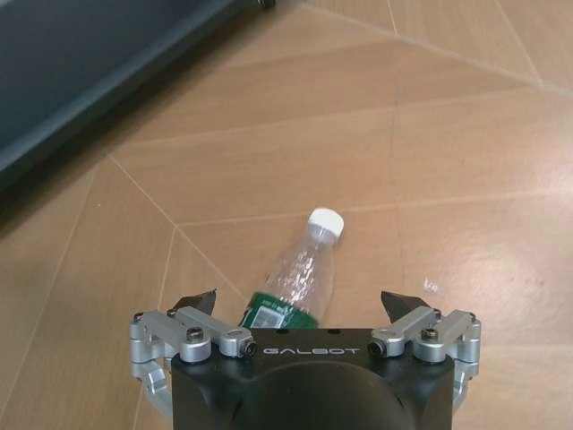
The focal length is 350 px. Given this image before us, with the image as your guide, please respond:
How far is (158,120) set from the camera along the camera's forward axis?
49.6 cm

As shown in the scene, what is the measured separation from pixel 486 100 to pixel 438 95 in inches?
2.01

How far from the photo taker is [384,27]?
0.486 m

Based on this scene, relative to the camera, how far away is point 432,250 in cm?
31.2

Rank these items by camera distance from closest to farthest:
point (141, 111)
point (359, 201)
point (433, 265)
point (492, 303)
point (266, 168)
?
point (492, 303), point (433, 265), point (359, 201), point (266, 168), point (141, 111)

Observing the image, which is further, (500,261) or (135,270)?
(135,270)

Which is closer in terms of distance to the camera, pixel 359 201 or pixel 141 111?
pixel 359 201

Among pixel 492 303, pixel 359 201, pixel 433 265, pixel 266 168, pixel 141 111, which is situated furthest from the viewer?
pixel 141 111

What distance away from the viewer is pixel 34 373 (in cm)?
34.6

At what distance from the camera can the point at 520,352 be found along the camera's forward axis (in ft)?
0.843

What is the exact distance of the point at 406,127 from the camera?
1.283ft

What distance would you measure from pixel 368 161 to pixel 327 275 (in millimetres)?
132

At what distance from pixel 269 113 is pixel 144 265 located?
9.62 inches

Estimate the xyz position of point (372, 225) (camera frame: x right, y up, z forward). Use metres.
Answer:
(0.088, -0.007, 0.340)

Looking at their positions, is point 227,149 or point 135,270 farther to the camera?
point 227,149

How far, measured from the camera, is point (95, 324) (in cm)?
35.7

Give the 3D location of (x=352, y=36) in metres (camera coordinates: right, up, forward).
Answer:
(0.099, 0.259, 0.494)

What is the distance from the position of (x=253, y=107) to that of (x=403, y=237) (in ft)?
0.879

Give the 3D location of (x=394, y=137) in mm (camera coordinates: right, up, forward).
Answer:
(124, 90, 389)

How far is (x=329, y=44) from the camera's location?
0.498m

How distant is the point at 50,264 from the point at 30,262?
0.031 metres

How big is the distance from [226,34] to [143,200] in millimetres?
317

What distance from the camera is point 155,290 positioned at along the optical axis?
0.360 meters
